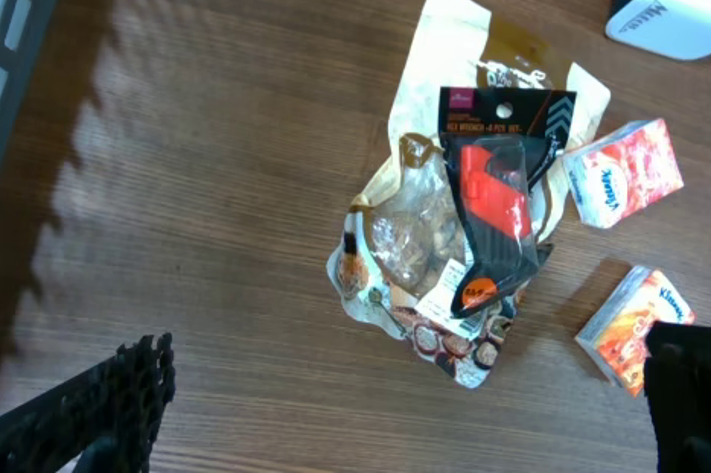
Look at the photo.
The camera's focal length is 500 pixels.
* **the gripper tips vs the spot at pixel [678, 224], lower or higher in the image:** lower
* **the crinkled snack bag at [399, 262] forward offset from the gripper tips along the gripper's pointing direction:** 172 millimeters
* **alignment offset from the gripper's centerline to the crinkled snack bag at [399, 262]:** 3 millimeters left and 87 millimeters down
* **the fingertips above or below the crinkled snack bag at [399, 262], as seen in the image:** below
